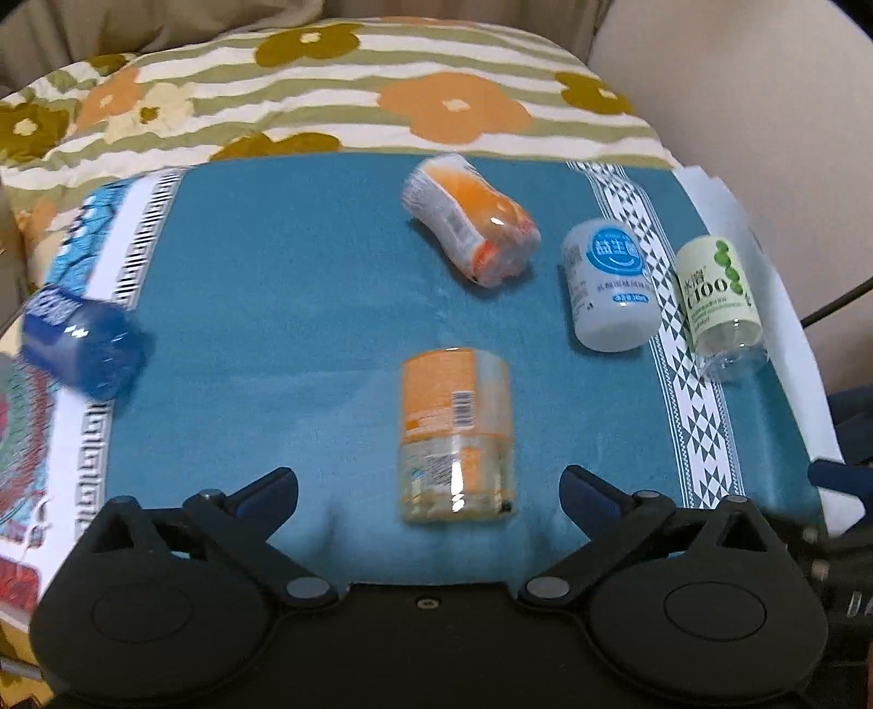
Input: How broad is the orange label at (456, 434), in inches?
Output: 2.0 in
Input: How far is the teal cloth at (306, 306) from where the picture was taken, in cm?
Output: 26.0 cm
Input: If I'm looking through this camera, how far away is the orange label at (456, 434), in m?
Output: 0.178 m
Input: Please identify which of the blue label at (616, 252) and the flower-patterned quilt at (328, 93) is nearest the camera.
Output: the blue label
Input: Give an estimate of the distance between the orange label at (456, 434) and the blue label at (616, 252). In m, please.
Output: 0.160 m
